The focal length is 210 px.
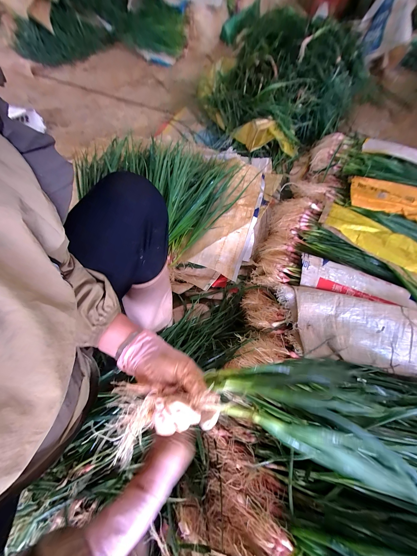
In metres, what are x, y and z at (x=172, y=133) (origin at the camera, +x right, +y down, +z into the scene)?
(-0.191, -0.776, 1.109)

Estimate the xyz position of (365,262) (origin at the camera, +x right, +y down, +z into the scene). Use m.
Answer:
(0.485, -0.048, 0.640)

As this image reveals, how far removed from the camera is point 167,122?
1157 mm

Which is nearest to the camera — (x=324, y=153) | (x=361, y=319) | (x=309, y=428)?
(x=309, y=428)

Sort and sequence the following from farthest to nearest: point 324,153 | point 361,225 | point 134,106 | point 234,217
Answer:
point 134,106 → point 324,153 → point 234,217 → point 361,225

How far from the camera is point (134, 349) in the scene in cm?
30.7

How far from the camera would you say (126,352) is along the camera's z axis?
0.308 m

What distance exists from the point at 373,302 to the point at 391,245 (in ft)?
0.721

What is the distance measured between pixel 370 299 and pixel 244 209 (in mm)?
485

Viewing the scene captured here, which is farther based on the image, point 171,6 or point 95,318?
point 171,6

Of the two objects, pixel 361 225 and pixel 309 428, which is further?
pixel 361 225

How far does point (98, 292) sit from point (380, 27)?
7.310ft

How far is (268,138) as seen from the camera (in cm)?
105.9

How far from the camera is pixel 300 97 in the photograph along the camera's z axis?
3.643 feet

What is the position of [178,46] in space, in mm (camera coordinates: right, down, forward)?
(-228, -1745, 1559)

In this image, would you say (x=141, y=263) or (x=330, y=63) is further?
(x=330, y=63)

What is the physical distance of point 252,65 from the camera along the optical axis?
1.055m

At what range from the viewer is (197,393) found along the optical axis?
25.8 cm

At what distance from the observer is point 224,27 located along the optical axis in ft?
4.951

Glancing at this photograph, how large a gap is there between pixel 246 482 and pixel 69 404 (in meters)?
0.359

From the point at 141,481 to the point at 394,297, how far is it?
26.40 inches

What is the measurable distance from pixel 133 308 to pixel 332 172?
1028 mm

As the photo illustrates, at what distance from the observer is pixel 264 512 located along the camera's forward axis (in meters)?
0.353
